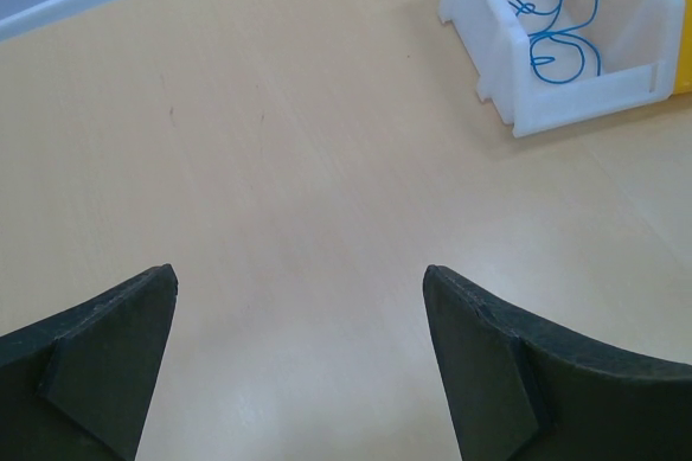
(1) How much does the wrist need to advance for the fingertips to be even with the white bin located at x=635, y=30, in inches? Round it. Digits only.
Solution: 10
(2) How far should you strafe to line up with the white bin, in inches? Round it.
Solution: right 10
